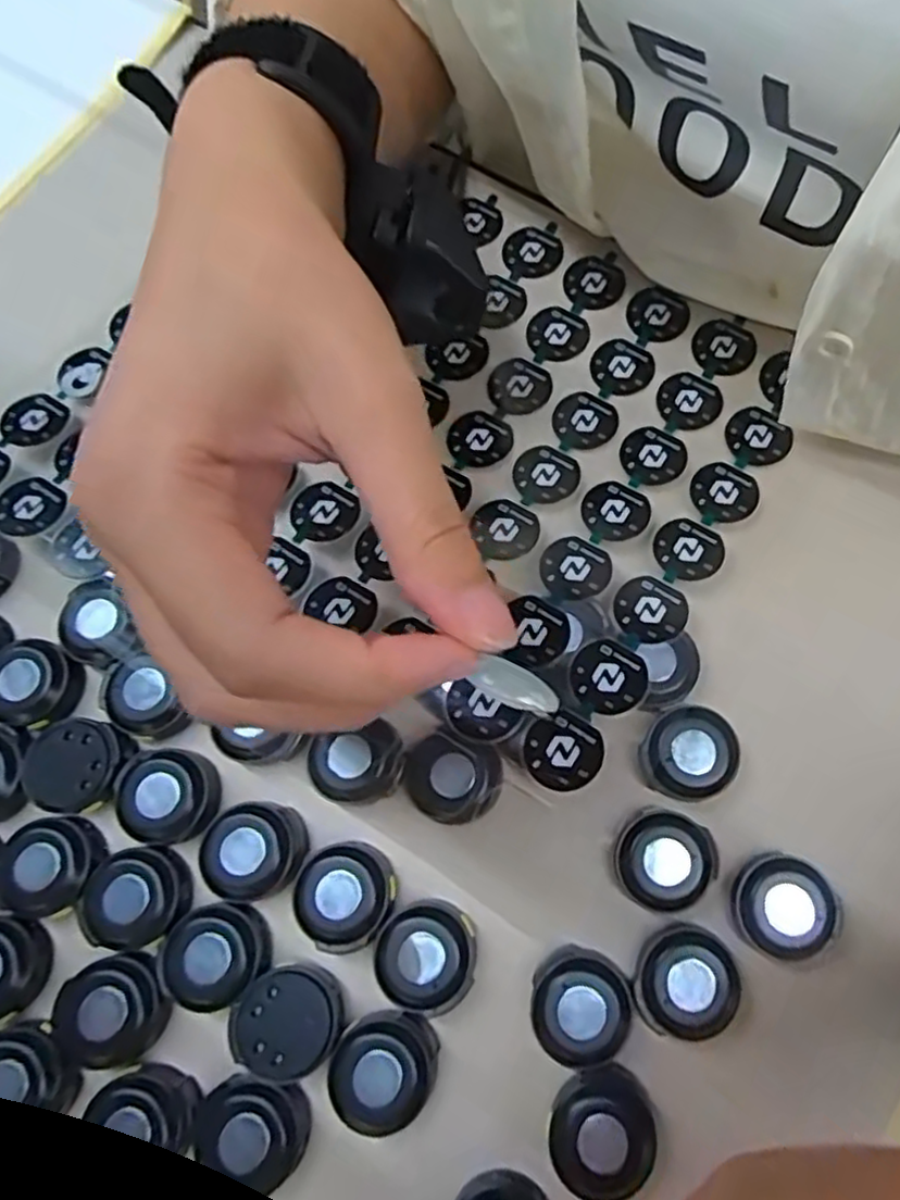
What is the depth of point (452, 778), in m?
0.225
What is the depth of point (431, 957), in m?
0.212
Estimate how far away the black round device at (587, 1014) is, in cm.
21.3
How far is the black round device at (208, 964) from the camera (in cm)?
22.0
